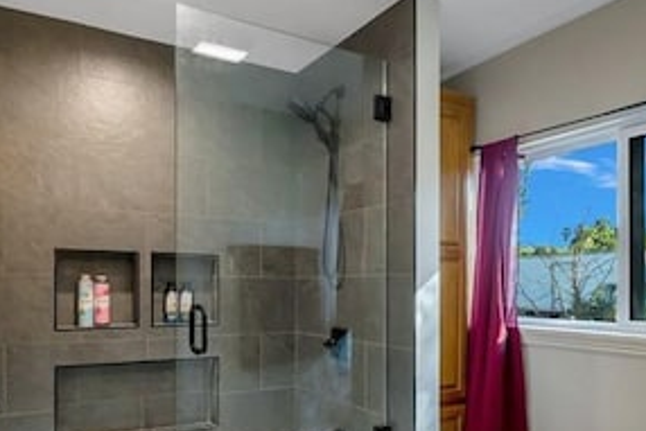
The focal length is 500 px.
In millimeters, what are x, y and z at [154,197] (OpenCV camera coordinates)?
(-884, -69, 2512)

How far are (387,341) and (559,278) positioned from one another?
0.92 m

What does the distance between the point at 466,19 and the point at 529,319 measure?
4.73 feet

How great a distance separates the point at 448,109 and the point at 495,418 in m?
1.54

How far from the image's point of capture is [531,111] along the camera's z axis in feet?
8.52

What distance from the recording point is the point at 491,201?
2.56 metres

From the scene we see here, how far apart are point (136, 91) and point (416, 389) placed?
6.43 ft

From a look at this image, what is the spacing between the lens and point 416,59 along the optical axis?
2237mm

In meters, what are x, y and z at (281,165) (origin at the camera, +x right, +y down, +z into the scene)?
(-0.24, -0.22, 2.60)

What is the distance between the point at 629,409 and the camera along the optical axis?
6.66 feet

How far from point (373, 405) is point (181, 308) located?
108 cm

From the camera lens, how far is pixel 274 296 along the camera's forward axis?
8.51 ft

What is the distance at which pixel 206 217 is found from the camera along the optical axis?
2.51m

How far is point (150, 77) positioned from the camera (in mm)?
2594

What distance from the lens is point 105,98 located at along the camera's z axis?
2451 mm

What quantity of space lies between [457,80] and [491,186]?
2.44 ft

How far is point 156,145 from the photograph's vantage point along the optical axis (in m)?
2.56

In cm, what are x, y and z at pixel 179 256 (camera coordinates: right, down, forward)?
(-76, 23, 249)
